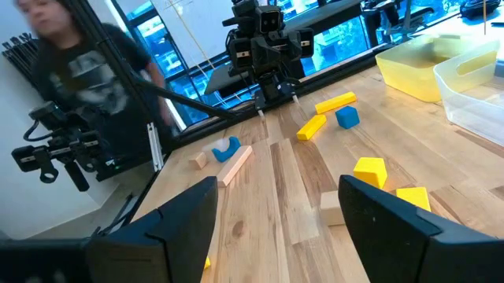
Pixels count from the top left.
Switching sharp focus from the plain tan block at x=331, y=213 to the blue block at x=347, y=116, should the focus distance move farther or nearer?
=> farther
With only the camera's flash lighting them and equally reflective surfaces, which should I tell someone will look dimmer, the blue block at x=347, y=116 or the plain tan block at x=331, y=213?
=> the blue block
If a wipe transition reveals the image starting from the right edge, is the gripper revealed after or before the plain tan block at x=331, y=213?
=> after
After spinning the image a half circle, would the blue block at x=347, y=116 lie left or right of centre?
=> left
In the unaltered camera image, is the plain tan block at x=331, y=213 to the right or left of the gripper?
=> right
